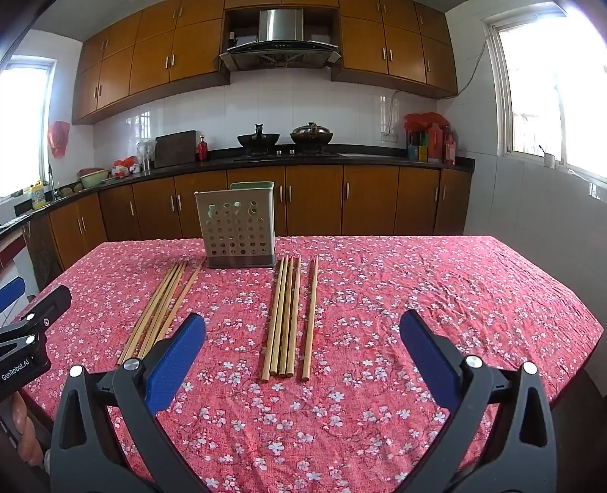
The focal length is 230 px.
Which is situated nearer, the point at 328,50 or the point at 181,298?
the point at 181,298

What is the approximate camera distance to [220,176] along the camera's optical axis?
4.644ft

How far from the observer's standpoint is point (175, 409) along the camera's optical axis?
0.159m

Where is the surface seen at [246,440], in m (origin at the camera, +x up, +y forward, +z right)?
(-0.163, 0.142, -0.048)

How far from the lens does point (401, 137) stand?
196.2cm

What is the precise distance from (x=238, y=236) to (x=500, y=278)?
53.3 centimetres

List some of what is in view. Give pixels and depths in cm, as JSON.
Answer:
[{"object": "pale green perforated utensil holder", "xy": [237, 231], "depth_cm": 39.2}, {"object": "red floral cloth", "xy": [436, 296], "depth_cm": 32.4}]

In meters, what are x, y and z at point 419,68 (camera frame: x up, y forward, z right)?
(1.500, 1.363, 0.981)

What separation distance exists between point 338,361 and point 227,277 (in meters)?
0.244

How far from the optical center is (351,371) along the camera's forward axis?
21.5 cm

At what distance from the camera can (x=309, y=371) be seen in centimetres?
21.2

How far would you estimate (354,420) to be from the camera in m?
0.162

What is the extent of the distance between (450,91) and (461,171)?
0.786m

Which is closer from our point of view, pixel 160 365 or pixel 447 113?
pixel 160 365

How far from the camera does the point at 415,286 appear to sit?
1.170ft

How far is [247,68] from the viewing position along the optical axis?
5.122ft

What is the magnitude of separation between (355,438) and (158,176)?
5.690ft

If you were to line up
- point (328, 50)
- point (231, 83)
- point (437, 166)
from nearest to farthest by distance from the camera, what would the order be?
point (328, 50), point (437, 166), point (231, 83)
